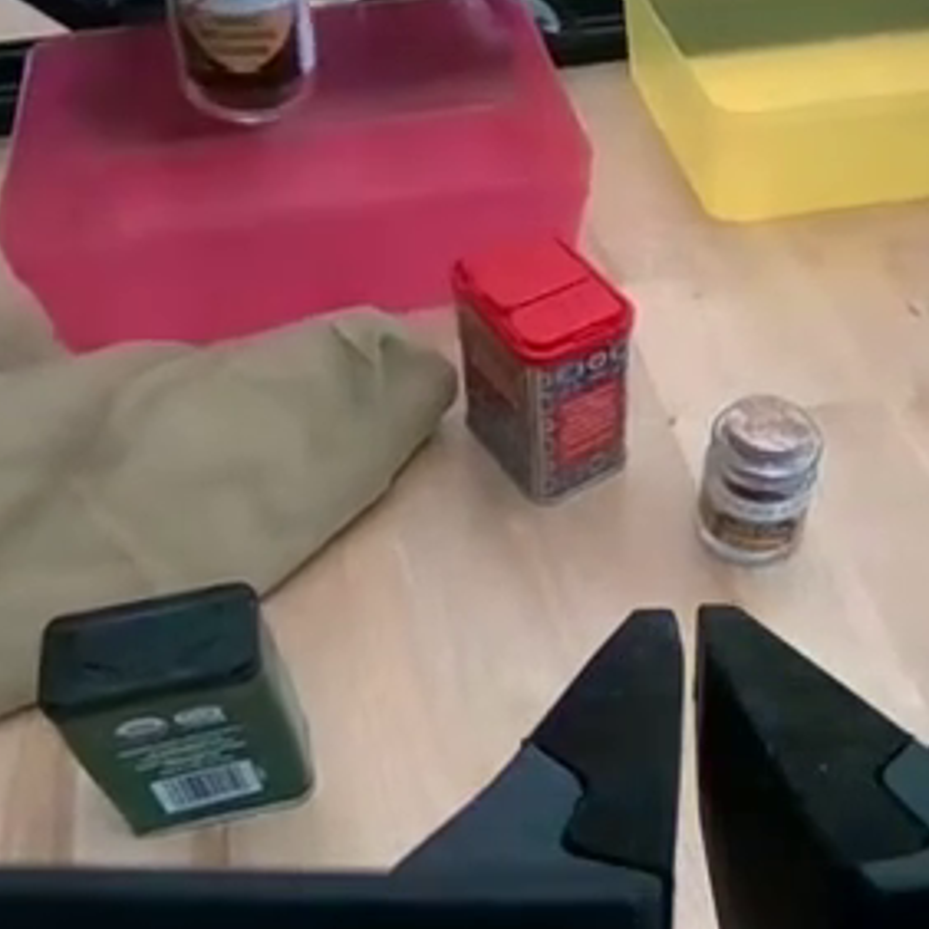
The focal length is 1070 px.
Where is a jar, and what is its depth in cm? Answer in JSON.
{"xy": [759, 456], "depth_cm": 37.0}
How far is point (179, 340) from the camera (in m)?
0.477
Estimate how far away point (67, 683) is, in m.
0.278
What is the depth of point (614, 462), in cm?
42.9
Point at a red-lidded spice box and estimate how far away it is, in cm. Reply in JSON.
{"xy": [541, 308], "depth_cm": 38.0}
